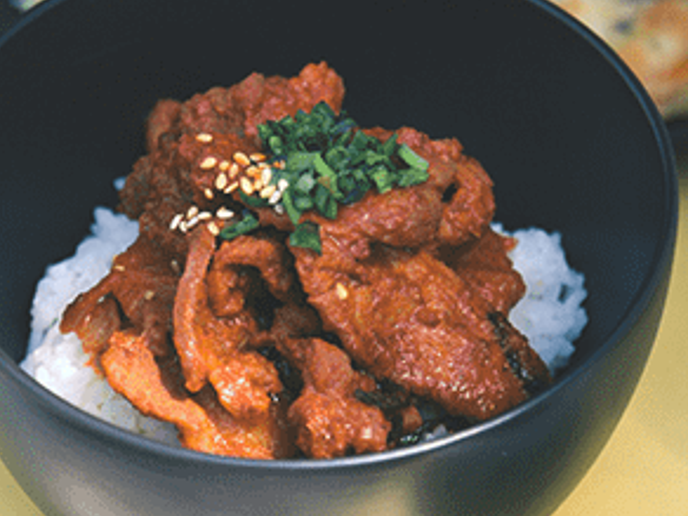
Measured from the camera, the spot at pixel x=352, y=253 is 39.3 centimeters away.
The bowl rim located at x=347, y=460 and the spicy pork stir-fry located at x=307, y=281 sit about 4.8 centimeters from each other.
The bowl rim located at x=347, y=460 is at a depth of 35.0 centimeters.
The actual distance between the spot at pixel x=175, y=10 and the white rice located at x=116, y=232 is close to 4.8 centimeters.
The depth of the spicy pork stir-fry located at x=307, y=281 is 38.9 centimeters.
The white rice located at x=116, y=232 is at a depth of 44.7 centimeters.
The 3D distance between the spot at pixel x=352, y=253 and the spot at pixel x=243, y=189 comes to 2.4 centimeters.
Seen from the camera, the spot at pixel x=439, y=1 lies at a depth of 44.7 centimeters.
